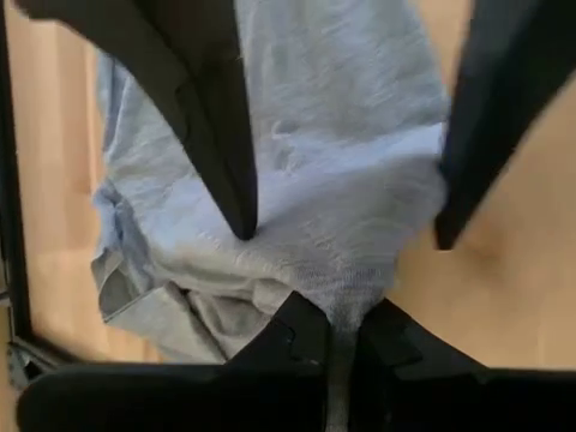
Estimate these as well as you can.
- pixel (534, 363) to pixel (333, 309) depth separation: 12 cm
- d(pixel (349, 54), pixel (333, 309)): 18 cm
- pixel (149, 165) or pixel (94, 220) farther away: pixel (94, 220)
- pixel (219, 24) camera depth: 8 cm
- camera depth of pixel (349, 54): 22 cm
